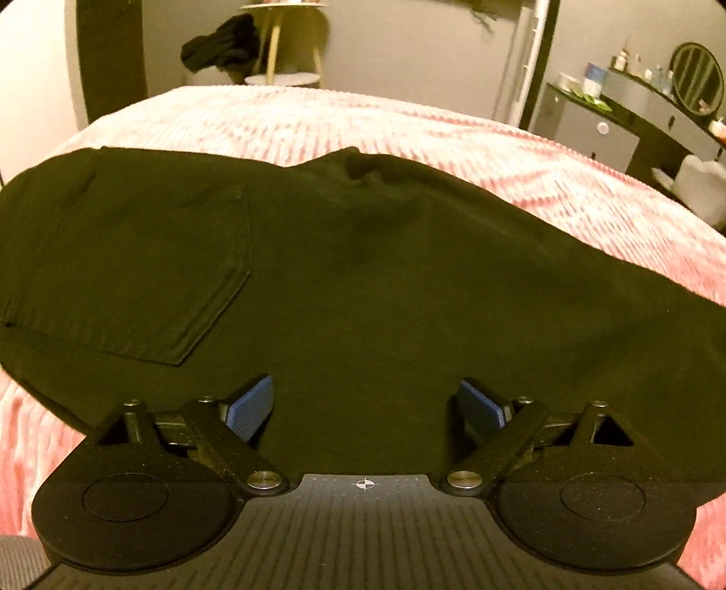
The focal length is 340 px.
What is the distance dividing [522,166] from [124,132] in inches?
21.63

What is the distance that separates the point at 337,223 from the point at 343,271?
0.039m

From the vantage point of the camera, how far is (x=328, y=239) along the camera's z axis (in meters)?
0.220

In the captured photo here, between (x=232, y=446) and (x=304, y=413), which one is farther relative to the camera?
(x=304, y=413)

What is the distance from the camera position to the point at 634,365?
18.4 centimetres

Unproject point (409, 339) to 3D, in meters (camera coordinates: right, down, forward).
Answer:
(0.024, 0.017, 0.183)

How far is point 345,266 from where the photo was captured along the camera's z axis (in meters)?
0.210

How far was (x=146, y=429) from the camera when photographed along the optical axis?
0.257 ft

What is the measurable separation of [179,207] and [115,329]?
3.95 inches

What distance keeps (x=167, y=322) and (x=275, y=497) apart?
148mm

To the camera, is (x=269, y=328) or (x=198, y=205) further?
(x=198, y=205)

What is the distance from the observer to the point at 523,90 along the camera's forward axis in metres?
1.110

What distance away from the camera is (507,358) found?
180 mm

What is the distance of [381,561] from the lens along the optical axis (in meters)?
0.042

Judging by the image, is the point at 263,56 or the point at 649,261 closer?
the point at 649,261

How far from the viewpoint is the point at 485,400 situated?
0.120 meters

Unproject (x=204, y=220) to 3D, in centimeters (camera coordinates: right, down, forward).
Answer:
(-10.7, -5.8, 20.7)

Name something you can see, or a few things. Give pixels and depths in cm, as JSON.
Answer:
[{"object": "pink ribbed bedspread", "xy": [522, 153], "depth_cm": 40.4}, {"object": "black pants", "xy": [345, 281], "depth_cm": 20.4}]
